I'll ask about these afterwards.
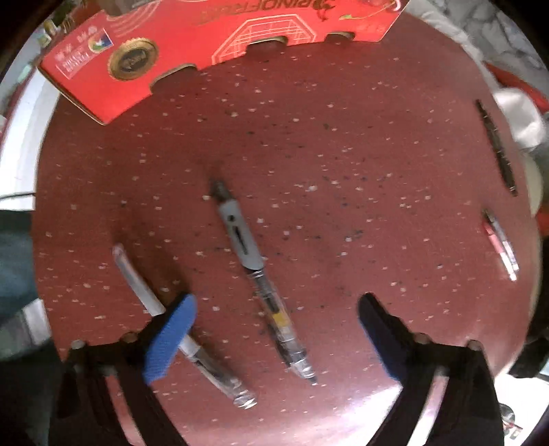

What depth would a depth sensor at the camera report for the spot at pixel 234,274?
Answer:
119 mm.
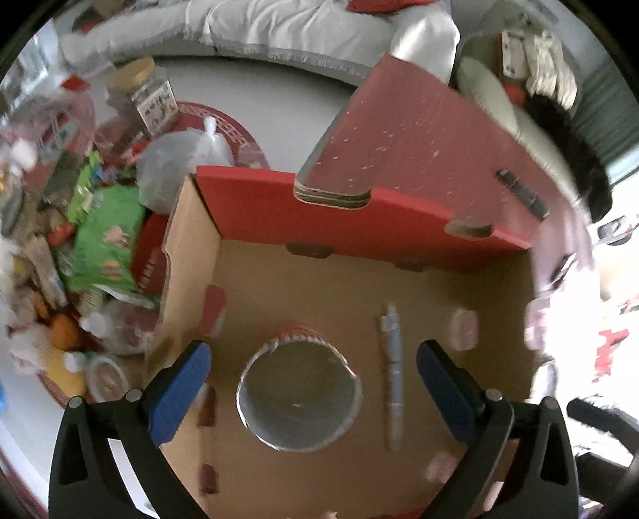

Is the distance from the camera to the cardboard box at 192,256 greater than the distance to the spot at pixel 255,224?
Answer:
No.
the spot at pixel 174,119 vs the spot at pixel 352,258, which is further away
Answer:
The spot at pixel 174,119.
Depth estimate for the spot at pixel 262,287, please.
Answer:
189 mm.
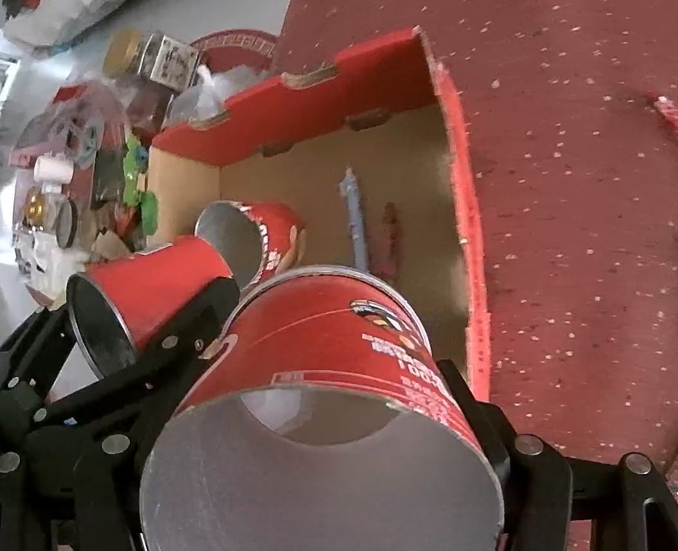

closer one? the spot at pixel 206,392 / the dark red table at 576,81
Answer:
The spot at pixel 206,392.
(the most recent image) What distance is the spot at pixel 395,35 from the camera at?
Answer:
195 mm.
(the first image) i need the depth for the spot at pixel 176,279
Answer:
115 mm.
